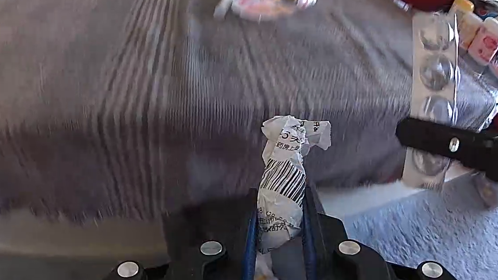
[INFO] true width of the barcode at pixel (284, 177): 1.6 centimeters.
